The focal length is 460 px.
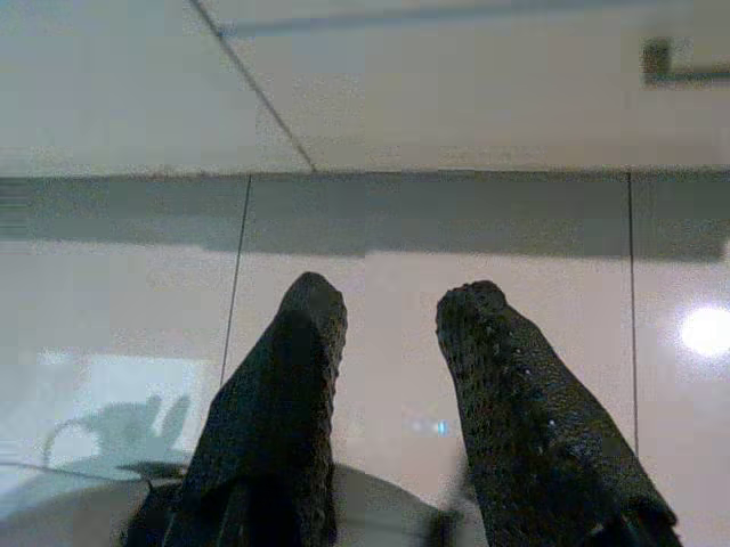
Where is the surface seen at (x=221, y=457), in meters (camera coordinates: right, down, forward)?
(-0.018, 0.025, 0.060)

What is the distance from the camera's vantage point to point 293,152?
582mm

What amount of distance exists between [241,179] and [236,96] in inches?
12.66

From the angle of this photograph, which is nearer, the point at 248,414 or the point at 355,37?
the point at 248,414

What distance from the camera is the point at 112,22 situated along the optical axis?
1.197ft

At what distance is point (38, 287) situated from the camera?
0.831 meters

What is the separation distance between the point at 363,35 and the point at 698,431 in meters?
0.582

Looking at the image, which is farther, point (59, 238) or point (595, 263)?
point (59, 238)

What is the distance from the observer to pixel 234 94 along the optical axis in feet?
1.492

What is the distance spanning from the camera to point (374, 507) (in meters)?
0.604

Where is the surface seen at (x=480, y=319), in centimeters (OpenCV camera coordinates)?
(2.1, 0.9, 8.1)

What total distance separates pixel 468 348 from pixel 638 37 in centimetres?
35.0

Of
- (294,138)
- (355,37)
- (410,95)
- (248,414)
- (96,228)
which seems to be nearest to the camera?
(248,414)

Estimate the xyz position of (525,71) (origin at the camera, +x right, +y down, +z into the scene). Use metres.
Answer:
(0.134, -0.162, 0.374)

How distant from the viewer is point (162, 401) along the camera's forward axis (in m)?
0.712

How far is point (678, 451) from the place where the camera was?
545mm

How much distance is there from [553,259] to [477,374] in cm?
59.7

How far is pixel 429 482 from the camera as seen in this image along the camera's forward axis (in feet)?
1.960

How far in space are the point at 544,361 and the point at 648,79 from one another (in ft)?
1.288

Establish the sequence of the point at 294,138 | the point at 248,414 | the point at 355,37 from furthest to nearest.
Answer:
the point at 294,138, the point at 355,37, the point at 248,414

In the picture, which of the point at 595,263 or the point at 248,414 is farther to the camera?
the point at 595,263

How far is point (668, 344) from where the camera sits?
1.885ft

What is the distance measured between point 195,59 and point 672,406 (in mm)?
653
